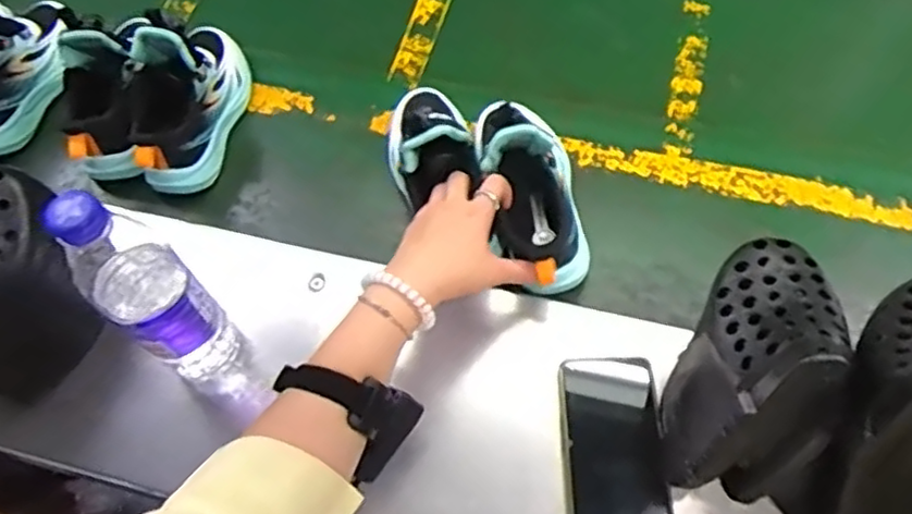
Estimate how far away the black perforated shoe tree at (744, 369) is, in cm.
48.0
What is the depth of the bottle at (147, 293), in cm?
50.6
